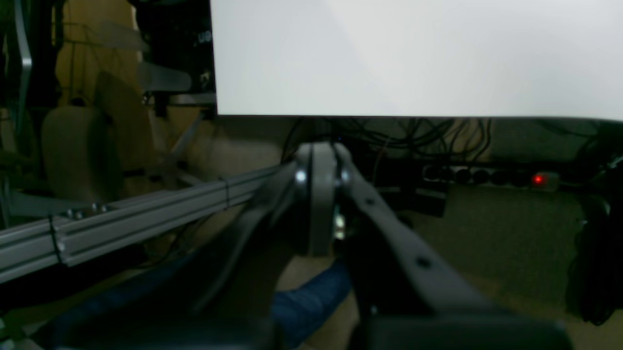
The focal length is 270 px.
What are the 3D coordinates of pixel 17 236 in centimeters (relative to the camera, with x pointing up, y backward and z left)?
(-7.3, -31.6, 36.8)

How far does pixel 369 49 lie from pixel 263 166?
43.70 inches

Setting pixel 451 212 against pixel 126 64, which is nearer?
pixel 451 212

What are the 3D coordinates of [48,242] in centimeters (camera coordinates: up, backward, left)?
(-8.5, -33.9, 34.9)

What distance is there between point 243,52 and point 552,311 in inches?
41.71

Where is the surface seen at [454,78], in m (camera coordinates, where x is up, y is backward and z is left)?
(0.059, -0.156, -0.082)

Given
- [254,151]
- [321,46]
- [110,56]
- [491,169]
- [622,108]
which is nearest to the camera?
[622,108]

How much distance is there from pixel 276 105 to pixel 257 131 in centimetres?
104.8

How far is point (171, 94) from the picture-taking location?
0.915 m

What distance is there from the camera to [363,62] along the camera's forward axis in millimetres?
183

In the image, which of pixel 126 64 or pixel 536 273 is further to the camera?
pixel 126 64

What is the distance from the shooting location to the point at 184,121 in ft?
4.874

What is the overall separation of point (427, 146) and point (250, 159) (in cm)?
80.2

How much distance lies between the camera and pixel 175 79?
860 mm

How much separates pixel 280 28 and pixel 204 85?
73.1 cm

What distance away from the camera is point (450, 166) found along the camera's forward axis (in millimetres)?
784

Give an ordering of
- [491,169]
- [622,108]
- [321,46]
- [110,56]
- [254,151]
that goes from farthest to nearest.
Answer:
[110,56] → [254,151] → [491,169] → [321,46] → [622,108]

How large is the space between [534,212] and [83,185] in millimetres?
1499

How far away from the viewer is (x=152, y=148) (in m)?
1.673

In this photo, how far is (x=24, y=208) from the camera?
73.1 centimetres

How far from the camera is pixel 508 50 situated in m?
0.141

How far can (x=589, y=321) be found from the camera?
0.715m

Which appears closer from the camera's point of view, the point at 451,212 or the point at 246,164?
the point at 451,212
